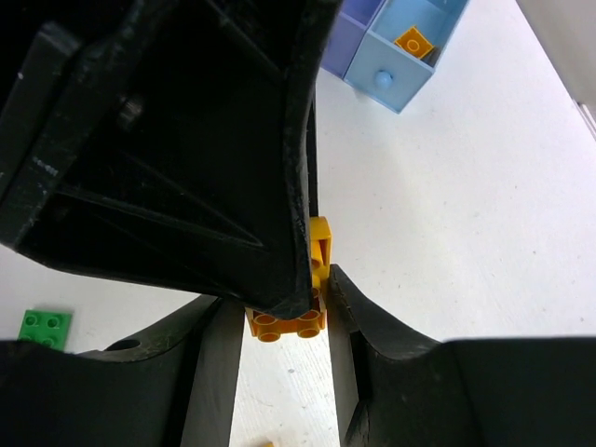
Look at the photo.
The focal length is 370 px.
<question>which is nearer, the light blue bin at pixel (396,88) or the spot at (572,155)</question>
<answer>The light blue bin at pixel (396,88), by the look of it.</answer>
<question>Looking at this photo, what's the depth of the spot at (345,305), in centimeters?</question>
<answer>Close to 9.9 centimeters.</answer>
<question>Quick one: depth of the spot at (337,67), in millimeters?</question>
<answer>Maybe 393 millimeters.</answer>
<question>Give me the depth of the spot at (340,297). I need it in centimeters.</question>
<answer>10.6 centimeters.</answer>
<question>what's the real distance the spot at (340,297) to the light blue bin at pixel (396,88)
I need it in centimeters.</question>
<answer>Around 32.9 centimeters, point to point.</answer>
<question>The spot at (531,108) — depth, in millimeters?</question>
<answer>I'd say 450 millimeters.</answer>
